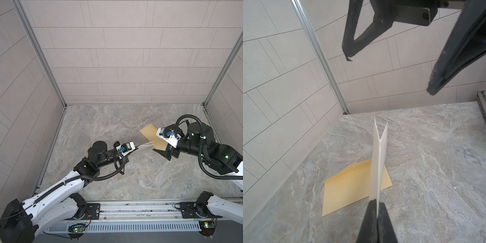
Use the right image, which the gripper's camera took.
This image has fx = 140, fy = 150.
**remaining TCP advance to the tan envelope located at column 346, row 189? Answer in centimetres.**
24.7

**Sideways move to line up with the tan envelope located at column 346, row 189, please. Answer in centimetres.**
8.4 left

